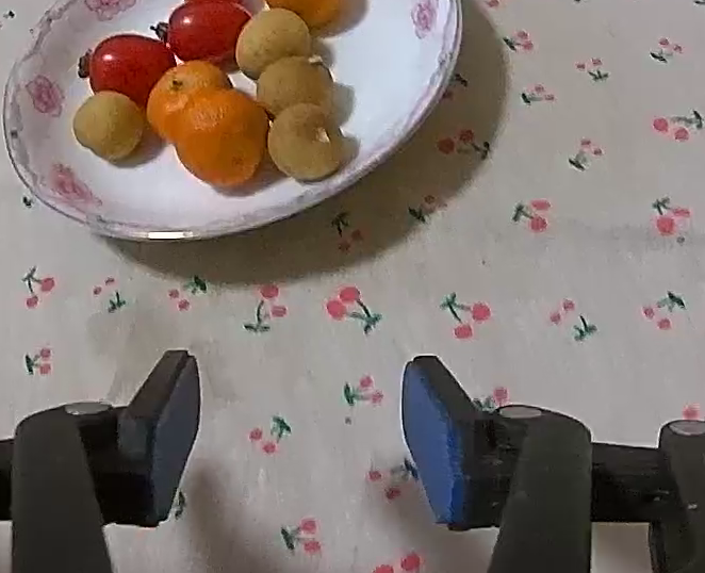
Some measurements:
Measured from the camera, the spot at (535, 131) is 281 mm away.
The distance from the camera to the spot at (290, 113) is 265 mm.
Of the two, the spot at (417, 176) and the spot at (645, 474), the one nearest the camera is the spot at (645, 474).
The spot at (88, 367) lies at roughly 266 mm from the camera.
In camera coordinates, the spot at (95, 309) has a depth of 277 mm.
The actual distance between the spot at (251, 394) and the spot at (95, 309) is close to 71 mm.
